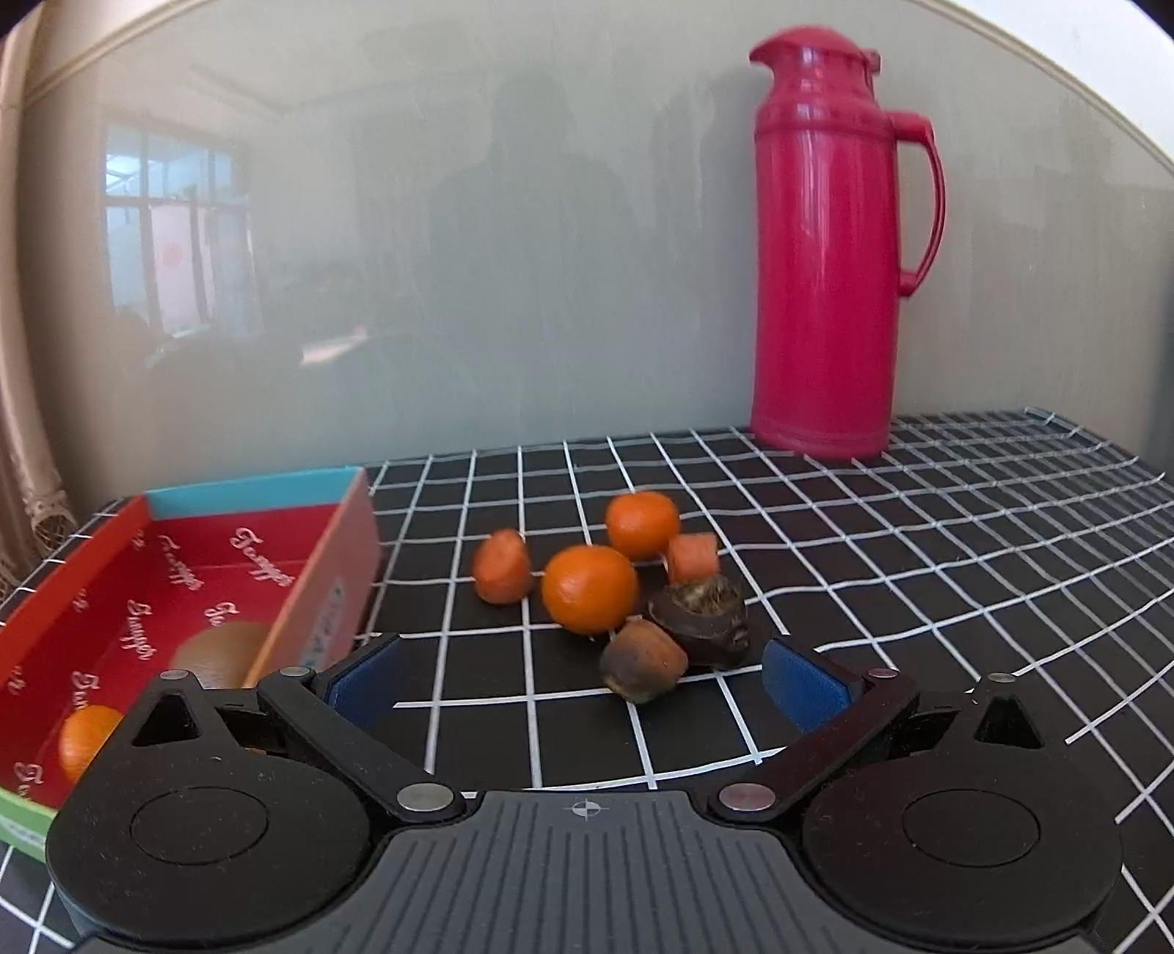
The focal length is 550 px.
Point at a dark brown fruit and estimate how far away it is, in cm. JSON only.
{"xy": [642, 664], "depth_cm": 19.5}
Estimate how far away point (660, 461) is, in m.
0.43
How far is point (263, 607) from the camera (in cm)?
26.1
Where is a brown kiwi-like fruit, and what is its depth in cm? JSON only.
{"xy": [221, 654], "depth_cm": 16.4}
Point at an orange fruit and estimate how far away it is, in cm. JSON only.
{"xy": [588, 584], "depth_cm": 22.9}
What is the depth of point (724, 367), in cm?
51.1
